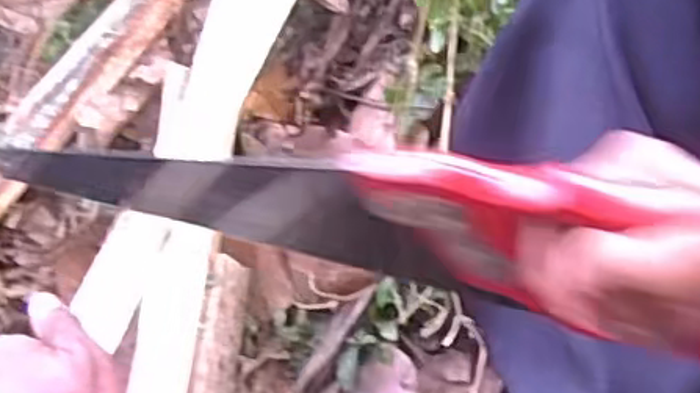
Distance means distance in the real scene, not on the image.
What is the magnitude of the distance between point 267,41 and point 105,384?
0.989ft

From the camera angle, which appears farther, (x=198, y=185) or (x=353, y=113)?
(x=353, y=113)

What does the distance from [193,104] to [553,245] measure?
1.052 feet

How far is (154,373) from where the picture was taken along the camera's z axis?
515mm

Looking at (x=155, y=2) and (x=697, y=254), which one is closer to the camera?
(x=697, y=254)

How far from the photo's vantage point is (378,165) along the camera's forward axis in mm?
371

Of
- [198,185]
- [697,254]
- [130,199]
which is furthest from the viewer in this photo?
[130,199]

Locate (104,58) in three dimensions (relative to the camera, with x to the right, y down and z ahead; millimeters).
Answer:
(-171, -96, 620)

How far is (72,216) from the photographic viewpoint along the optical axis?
0.595 metres

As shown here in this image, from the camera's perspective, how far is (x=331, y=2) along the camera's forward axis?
0.665 meters

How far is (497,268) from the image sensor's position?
14.36 inches

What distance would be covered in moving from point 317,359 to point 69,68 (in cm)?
26.7

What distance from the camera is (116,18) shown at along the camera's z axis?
2.074 ft

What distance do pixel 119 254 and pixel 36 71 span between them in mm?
208

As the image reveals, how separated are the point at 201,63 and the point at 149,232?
15.4cm

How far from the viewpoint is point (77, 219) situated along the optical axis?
1.944ft

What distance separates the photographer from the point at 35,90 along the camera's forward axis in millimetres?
613

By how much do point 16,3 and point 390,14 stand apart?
280 mm

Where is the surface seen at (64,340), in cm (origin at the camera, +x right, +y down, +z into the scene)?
(-13.4, 6.8, 42.3)

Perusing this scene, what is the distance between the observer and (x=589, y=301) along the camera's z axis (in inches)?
13.13

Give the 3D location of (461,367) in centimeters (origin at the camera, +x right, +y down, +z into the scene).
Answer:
(6.6, 10.2, 53.3)

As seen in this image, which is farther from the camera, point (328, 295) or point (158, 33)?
point (158, 33)

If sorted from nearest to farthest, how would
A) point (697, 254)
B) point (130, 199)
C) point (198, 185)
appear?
point (697, 254), point (198, 185), point (130, 199)
